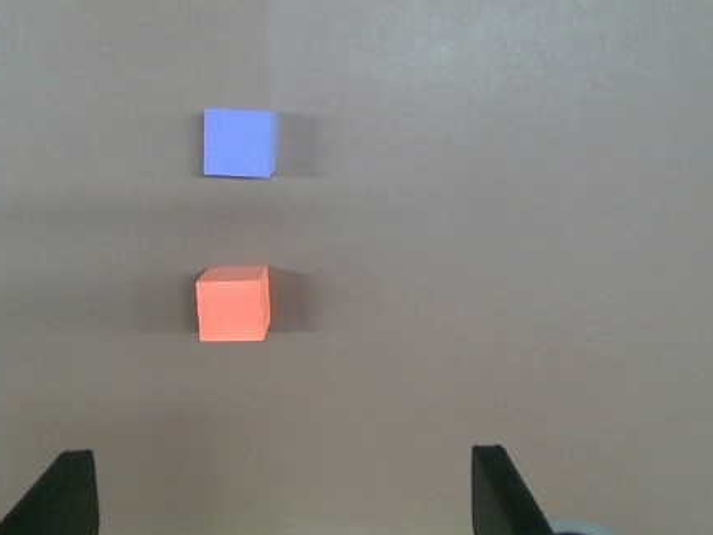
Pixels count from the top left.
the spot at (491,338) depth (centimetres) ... 68.5
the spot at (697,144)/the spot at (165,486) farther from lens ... spot at (165,486)
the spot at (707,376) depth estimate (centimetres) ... 69.6
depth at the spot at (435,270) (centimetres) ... 66.6
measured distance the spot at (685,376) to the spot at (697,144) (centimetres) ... 24.5
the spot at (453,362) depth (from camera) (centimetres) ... 69.2
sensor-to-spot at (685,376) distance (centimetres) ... 69.6
